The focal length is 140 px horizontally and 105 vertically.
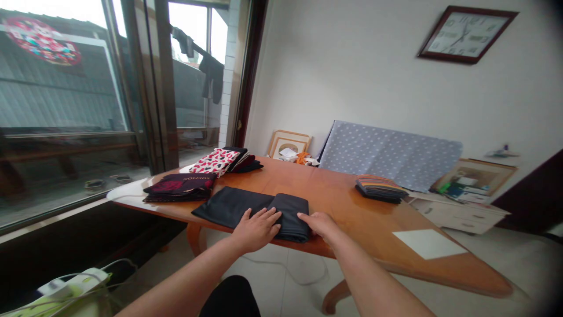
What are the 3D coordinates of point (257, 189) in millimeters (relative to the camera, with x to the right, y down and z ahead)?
(-109, 154, 599)

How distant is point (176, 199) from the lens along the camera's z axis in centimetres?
45.0

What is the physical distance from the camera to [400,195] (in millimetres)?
680

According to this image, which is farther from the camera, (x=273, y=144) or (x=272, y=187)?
(x=273, y=144)

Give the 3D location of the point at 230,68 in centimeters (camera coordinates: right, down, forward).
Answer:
(-49.3, -116.9, 131.4)

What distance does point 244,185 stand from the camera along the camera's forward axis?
2.042 ft

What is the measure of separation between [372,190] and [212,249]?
2.361ft

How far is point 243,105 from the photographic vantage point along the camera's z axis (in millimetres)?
1437

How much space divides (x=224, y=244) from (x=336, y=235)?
241 millimetres

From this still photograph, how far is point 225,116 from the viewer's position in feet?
5.106

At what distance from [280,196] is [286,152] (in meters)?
1.241

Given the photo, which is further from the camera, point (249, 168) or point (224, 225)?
point (249, 168)

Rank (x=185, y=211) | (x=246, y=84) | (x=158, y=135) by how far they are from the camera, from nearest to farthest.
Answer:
(x=185, y=211) < (x=158, y=135) < (x=246, y=84)

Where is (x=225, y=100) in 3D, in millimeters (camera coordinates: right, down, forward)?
(-590, -842, 1440)

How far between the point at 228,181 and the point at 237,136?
1105mm

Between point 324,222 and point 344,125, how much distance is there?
1.397 meters

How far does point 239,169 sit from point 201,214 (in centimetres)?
40.5

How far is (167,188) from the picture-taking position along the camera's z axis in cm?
47.1

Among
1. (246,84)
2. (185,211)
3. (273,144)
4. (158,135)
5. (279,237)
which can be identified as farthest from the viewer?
(273,144)

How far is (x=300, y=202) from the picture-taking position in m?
0.502

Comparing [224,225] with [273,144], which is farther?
[273,144]

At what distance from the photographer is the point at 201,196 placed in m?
0.470

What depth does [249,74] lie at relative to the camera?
1308mm
